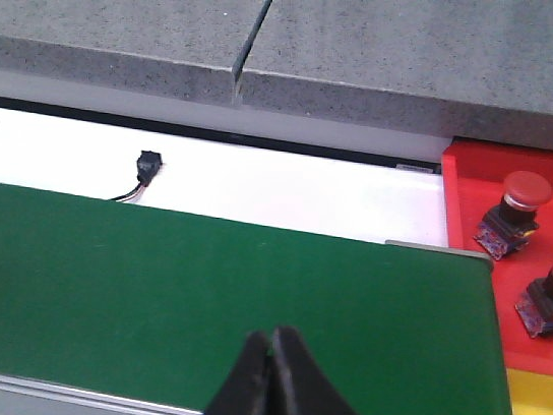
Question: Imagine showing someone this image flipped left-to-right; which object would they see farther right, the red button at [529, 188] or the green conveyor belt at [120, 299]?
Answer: The green conveyor belt

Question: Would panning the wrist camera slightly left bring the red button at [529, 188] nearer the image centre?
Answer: No

